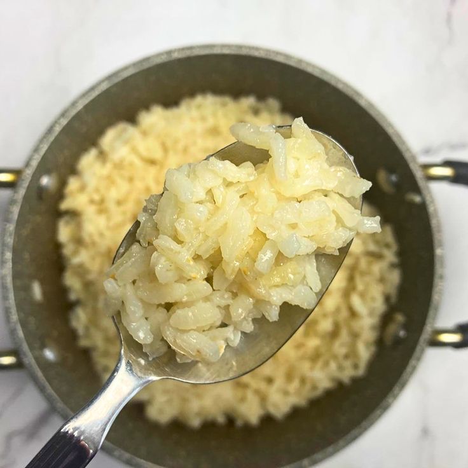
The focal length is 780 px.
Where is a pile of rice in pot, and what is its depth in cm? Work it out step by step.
Pixel: (121, 204)
Opposite edges: (86, 153), (348, 382)
Size in pixels = √((348 - 86)² + (382 - 153)²) = 348 px
Real size ≈ 17.0 cm
Depth = focal length × real size / size in pixels = 780 × 17.0 / 348 = 38.1 cm
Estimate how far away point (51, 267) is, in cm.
38.1
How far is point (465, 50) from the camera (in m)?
0.422
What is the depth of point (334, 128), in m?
0.379
